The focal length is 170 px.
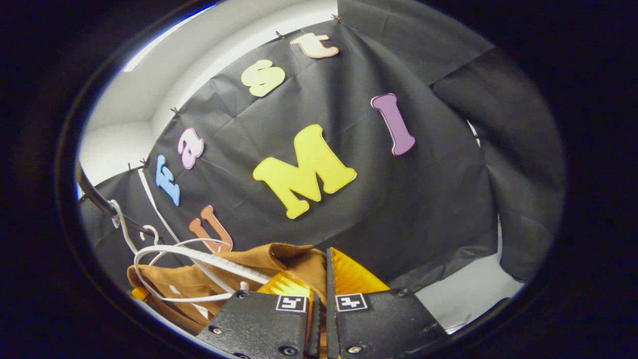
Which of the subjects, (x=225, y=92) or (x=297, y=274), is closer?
(x=297, y=274)

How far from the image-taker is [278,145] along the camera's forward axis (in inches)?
24.58

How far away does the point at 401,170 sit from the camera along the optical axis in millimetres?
632

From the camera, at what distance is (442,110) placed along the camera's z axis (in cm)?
56.4

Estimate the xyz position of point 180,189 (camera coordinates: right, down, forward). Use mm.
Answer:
(-721, 48, 629)

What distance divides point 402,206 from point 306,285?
693 millimetres

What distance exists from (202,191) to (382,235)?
2.893ft

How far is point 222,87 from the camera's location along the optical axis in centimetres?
61.1

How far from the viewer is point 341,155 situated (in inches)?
24.39

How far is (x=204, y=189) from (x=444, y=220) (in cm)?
123.7

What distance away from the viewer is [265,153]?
0.628 meters

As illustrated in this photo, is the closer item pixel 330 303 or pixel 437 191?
pixel 330 303

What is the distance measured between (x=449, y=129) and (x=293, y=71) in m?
0.809

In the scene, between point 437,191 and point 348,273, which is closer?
point 348,273

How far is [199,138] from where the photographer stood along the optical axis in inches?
24.41

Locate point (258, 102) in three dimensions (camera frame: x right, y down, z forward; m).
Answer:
(-0.266, -0.390, 0.618)

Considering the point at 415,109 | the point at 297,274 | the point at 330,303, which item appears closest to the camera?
the point at 330,303

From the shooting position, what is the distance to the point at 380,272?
72.4cm

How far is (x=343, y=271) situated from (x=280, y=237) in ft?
2.073

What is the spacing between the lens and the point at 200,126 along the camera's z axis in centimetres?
61.7

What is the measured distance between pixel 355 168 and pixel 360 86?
0.410 metres

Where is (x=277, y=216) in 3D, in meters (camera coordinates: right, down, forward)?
(-0.173, 0.175, 0.652)

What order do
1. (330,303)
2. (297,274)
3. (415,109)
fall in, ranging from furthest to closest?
(415,109), (297,274), (330,303)
